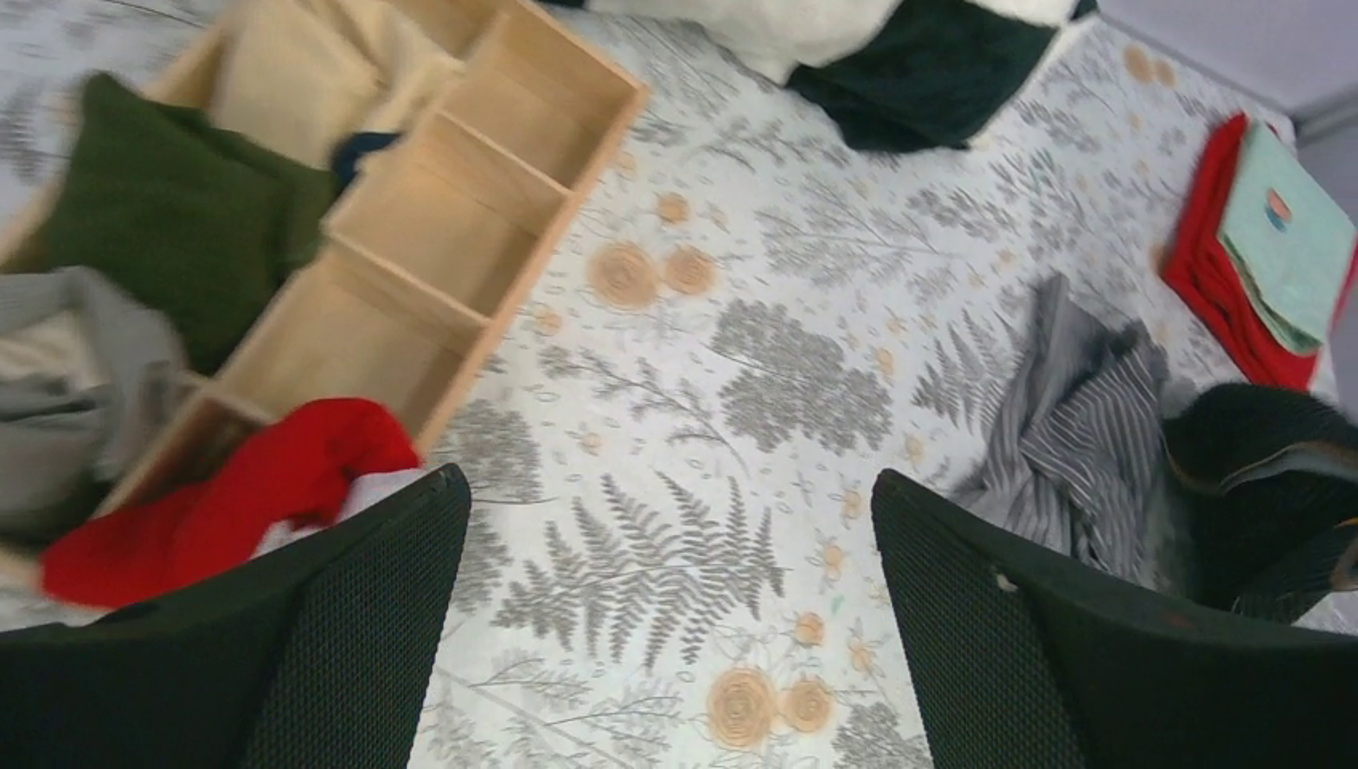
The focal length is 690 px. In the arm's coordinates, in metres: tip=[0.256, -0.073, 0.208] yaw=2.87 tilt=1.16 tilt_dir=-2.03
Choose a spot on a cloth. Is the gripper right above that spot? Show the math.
Cloth: pixel (157, 545)
Where the gripper would land: (512, 526)
Offset right in the picture ≈ -0.124 m
Offset up in the picture ≈ -0.012 m
Picture right, in the arm's axes = (cos(yaw), sin(yaw)) = (cos(2.87), sin(2.87)) = (-0.963, 0.268)
Picture up, in the arm's axes = (-sin(yaw), cos(yaw)) = (-0.268, -0.963)
Move = offset right × picture right + offset up × picture up = -0.124 × (-0.963, 0.268) + (-0.012) × (-0.268, -0.963) = (0.123, -0.022) m
Goal = tip + move = (0.256, -0.073) + (0.123, -0.022) = (0.379, -0.095) m
Distance to move = √(0.123² + (-0.022)²) = 0.125 m
Lined up (within 0.02 m)? 0.125 ≥ 0.02, so no
